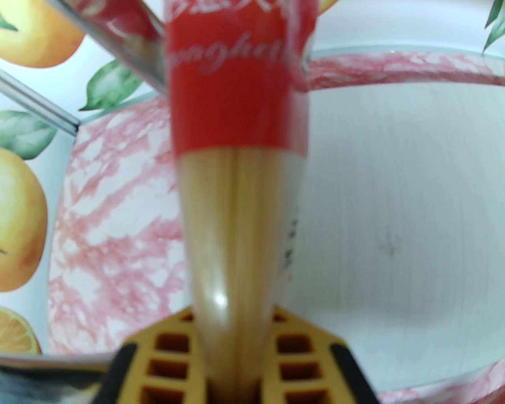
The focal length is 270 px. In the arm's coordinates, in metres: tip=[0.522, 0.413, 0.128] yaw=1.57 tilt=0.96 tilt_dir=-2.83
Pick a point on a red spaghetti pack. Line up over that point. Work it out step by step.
Red spaghetti pack: pixel (236, 118)
Spot straight below the gripper: (281, 313)
Gap right in the picture ≈ 0.024 m, after correcting for the viewing angle (in raw pixels, the point is left of the landing spot)
Gap up in the picture ≈ 0.042 m
Picture right, in the arm's axes = (cos(yaw), sin(yaw)) = (cos(1.57), sin(1.57)) = (0.001, 1.000)
Picture up, in the arm's axes = (-sin(yaw), cos(yaw)) = (-1.000, 0.001)
Move = gap right × picture right + gap up × picture up = 0.024 × (0.001, 1.000) + 0.042 × (-1.000, 0.001) = (-0.042, 0.024) m
Goal = tip + move = (0.522, 0.413) + (-0.042, 0.024) = (0.480, 0.437) m
Length of the move = √((-0.042)² + 0.024²) = 0.048 m
Lined up before the move (within 0.02 m)? 0.048 ≥ 0.02, so no
